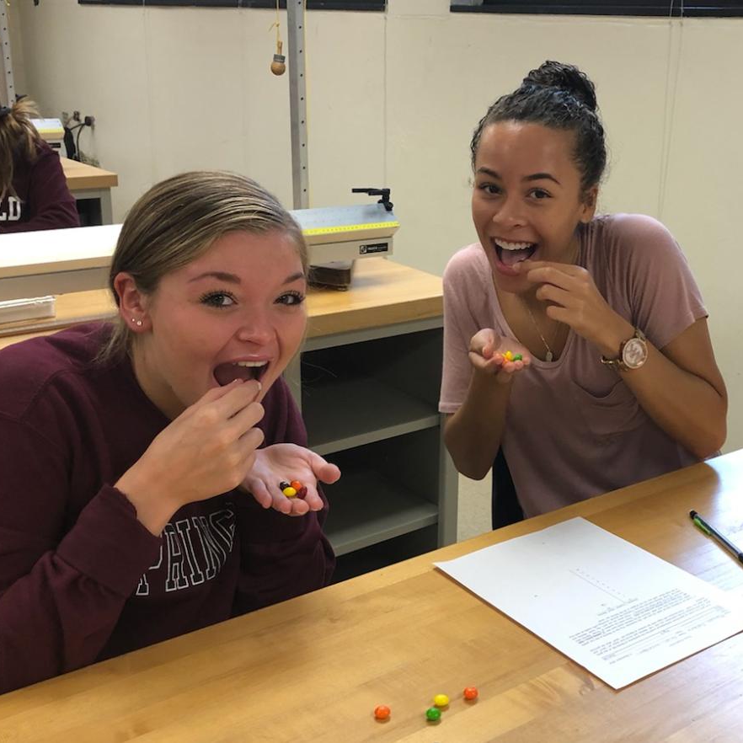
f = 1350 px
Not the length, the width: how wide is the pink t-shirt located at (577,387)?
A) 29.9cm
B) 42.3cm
B)
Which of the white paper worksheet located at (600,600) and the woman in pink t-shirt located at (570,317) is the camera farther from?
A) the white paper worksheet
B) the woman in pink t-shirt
B)
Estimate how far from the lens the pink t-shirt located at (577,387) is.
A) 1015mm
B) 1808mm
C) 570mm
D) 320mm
B)
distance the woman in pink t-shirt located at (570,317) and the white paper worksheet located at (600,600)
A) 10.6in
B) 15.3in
B)
